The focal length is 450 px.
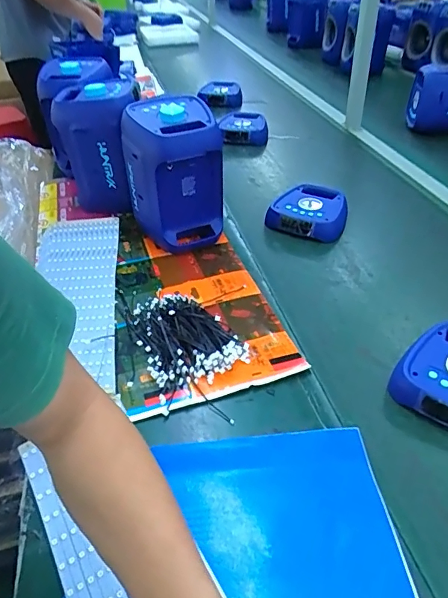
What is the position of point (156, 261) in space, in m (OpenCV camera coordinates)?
(-0.128, -0.070, 0.861)

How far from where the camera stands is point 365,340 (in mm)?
704

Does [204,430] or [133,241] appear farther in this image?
[133,241]

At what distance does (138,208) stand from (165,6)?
5.785 feet

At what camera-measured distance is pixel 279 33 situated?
68.74 inches

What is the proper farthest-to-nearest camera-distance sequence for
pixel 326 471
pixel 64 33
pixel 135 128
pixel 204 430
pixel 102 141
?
pixel 64 33
pixel 102 141
pixel 135 128
pixel 204 430
pixel 326 471

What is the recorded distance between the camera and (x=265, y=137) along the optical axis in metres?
1.232

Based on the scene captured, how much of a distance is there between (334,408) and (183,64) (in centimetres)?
169.2

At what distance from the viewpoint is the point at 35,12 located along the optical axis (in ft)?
4.346

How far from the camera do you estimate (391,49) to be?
1.384m

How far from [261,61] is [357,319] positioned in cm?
117.9

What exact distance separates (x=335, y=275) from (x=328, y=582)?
501 mm

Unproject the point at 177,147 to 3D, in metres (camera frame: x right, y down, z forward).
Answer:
(-0.075, -0.245, 0.732)

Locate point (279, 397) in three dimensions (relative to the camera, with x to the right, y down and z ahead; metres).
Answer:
(0.076, 0.136, 0.625)

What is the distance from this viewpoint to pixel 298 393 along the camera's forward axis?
62.7 centimetres

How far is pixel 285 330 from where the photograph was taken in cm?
71.9

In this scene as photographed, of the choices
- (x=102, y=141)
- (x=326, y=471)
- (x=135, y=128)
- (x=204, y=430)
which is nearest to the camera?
(x=326, y=471)

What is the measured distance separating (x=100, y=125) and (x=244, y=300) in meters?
0.423

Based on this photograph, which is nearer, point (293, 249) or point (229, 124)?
point (293, 249)

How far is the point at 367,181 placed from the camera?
124.2 cm

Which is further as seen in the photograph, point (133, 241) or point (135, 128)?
point (133, 241)

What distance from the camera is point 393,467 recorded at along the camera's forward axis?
556mm

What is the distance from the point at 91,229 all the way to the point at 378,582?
712mm
